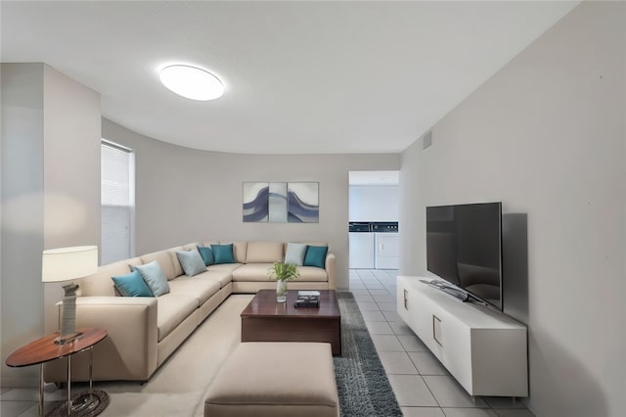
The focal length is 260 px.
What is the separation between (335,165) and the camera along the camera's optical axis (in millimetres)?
4906

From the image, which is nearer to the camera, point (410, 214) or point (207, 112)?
point (207, 112)

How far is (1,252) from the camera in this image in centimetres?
198

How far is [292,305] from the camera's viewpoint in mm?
2752

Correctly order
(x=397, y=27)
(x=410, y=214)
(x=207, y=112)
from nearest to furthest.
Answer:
1. (x=397, y=27)
2. (x=207, y=112)
3. (x=410, y=214)

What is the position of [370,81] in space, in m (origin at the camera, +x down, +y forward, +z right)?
(-1.07, 2.16, 0.48)

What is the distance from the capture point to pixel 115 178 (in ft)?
11.9

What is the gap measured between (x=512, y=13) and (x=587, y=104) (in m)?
0.64

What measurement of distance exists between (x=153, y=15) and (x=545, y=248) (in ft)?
9.05

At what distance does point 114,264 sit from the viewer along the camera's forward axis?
2.61m

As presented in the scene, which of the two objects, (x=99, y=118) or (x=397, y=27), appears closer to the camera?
(x=397, y=27)

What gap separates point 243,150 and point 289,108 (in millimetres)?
2162

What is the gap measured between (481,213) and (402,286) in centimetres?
128

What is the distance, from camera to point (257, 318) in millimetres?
2502

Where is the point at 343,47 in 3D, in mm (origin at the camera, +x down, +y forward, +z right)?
(-1087, 1727, 208)

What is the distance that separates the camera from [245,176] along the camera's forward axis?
4938mm

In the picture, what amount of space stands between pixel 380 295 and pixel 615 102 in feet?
12.0

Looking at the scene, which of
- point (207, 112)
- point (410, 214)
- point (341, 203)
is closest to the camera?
point (207, 112)

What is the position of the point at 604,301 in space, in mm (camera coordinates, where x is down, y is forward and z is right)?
(464, 1282, 1465)

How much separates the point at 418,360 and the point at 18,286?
3.37 metres

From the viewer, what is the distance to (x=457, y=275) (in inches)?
90.0

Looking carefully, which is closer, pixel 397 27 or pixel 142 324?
pixel 397 27

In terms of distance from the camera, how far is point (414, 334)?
2.85 metres
